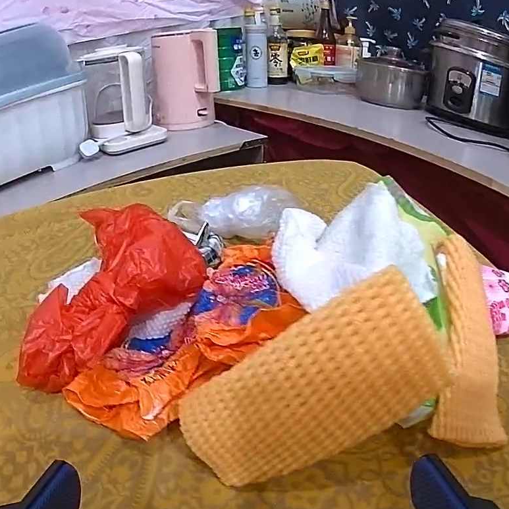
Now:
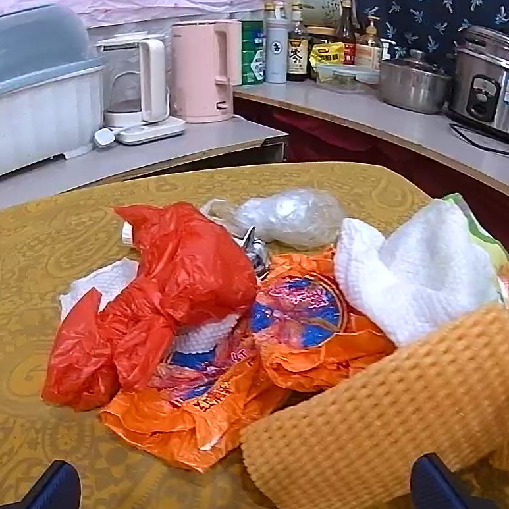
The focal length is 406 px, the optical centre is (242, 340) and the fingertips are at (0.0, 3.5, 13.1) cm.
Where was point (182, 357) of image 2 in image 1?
[139, 342]
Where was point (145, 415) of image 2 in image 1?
[102, 392]
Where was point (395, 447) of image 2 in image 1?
[305, 408]
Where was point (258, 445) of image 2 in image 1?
[191, 412]
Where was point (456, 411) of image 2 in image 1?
[359, 371]
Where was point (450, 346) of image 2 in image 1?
[346, 308]
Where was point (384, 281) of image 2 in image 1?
[309, 260]
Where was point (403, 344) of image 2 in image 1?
[311, 312]
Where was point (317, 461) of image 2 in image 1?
[239, 424]
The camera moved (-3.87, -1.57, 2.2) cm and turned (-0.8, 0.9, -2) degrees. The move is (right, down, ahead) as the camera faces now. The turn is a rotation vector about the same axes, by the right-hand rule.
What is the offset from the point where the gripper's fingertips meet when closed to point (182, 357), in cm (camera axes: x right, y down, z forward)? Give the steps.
In image 1: (139, 342)
Lens distortion: small
With the camera's turn undone = (139, 342) rotated by (0.8, -0.9, 2) degrees = (132, 333)
Shift in x = 132 - 182 = -50 px
Pixels from centre = 132 - 242 = -110 px
Depth = (focal length * move right - pixels from centre * move ahead) / shift = (406 * (-3.87) - (-110) * 2.2) / (-50) = (-1571.22 - (-242)) / (-50) = -1329.22 / (-50) = 26.6 cm
Right of the camera = (x - centre x) * depth / focal length = (182 - 242) * 26.6 / 406 = -3.9 cm
Down from the camera = (y - centre y) * depth / focal length = (357 - 340) * 26.6 / 406 = 1.1 cm
From the fingertips = (right, down, depth) - fingertips = (-3.9, 1.1, 26.6) - (0.0, 3.5, 13.1) = (-3.9, -2.4, 13.5) cm
Is that point where the fingertips would close? no
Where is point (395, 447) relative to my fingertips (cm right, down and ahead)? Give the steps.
In image 1: (305, 408)
Lens distortion: too large to triangulate
Estimated depth: about 15.5 cm
Right of the camera: about 6.3 cm
Down from the camera: about 4.4 cm
From the fingertips = (right, down, depth) - fingertips = (6.3, 4.4, 15.5) - (0.0, 3.5, 13.1) = (6.3, 0.9, 2.4) cm
Is that point where the fingertips would close? no
